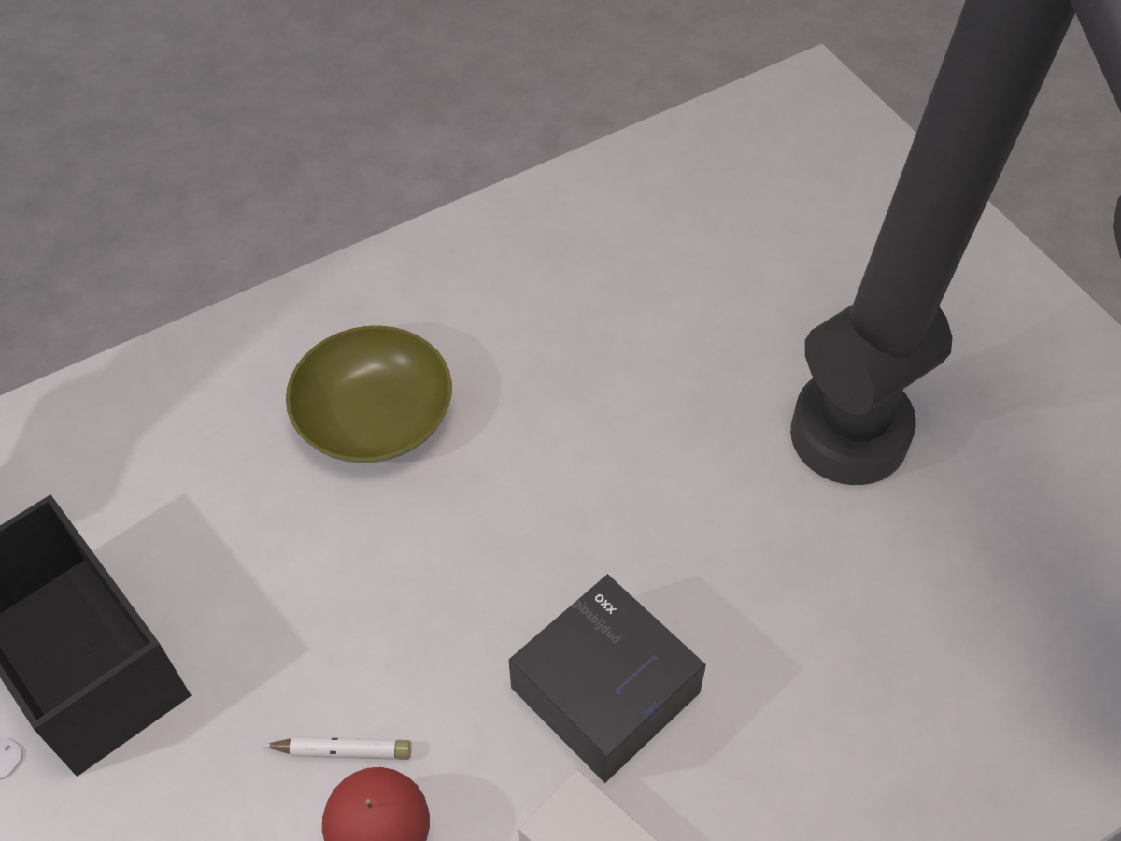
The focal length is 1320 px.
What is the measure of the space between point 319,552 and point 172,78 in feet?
5.764

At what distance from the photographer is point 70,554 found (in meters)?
0.934

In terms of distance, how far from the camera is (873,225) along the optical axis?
1129mm

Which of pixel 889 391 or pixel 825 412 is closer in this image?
pixel 889 391

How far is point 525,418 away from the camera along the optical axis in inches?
40.11

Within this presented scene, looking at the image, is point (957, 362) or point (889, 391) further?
point (957, 362)

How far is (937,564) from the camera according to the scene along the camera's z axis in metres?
0.946

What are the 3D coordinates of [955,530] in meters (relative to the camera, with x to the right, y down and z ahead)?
(0.288, 0.080, 0.962)

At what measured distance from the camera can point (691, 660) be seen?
853 millimetres

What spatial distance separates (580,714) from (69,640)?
36.2 centimetres

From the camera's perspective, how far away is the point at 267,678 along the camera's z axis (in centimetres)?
90.0

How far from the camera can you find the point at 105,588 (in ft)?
3.068

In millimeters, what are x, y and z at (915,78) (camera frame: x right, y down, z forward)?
(657, -634, 2446)

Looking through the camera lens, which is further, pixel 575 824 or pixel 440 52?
pixel 440 52

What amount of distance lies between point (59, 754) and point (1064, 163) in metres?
2.025

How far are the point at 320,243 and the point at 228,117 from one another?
36.4cm

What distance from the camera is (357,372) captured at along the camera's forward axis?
1.036 meters
